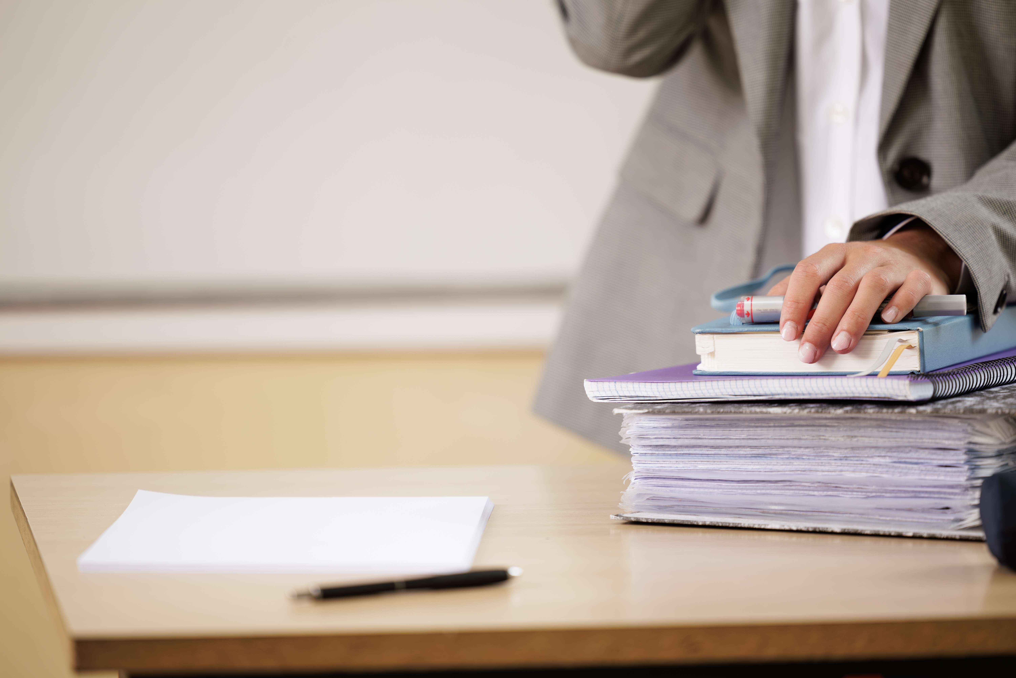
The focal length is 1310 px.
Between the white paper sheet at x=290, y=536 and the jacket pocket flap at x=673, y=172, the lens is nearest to the white paper sheet.
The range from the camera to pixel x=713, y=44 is 1333mm.
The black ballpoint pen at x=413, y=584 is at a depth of 713mm.
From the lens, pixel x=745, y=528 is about 828mm away.
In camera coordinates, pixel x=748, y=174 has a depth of 1273mm.
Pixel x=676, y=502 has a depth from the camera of 847mm.
